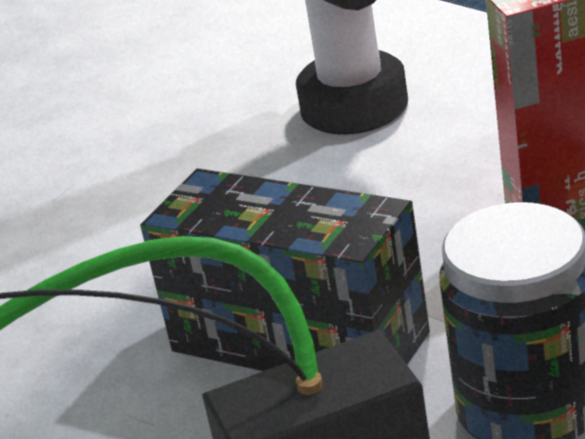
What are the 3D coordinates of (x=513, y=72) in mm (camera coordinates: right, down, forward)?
(140, -93, 956)

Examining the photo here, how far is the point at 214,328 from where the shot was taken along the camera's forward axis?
0.955 metres

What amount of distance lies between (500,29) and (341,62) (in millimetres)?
243

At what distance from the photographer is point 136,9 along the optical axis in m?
1.462

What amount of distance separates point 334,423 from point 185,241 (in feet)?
0.392

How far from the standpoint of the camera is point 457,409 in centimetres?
87.5

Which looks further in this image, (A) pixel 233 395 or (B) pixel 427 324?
(B) pixel 427 324

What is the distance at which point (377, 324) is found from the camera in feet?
2.920

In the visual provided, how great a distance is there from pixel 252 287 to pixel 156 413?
0.333 ft

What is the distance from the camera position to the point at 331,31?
116.3cm

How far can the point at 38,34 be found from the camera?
1.448 metres

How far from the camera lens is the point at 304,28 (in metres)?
1.370

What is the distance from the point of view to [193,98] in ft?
4.223

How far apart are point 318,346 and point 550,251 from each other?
0.579ft

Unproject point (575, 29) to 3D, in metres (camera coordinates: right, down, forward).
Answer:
(0.180, -0.121, 0.952)

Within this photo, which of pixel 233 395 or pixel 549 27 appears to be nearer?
pixel 233 395

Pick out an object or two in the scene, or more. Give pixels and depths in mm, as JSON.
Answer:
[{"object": "jar", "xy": [521, 327], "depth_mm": 800}, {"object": "box", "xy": [572, 96], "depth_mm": 976}]
